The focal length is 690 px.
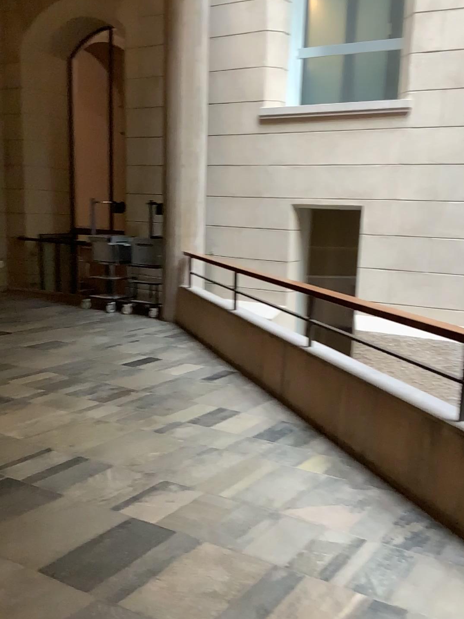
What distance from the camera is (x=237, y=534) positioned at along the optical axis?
315 centimetres

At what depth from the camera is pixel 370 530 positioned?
3212 millimetres

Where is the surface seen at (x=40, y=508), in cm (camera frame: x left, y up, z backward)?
(95, -98, -336)

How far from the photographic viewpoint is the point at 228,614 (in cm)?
250

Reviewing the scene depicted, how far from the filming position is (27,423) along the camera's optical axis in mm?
4608

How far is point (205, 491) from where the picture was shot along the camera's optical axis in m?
3.62

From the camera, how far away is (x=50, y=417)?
4.74m

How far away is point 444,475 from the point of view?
3.34 meters

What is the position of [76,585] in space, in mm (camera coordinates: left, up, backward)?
(613, -1085, -2655)

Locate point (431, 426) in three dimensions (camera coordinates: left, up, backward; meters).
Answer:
(-1.02, -0.60, -3.49)

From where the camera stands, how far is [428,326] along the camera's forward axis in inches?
136

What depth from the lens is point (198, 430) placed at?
4.59 meters

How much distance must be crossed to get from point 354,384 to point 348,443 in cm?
38
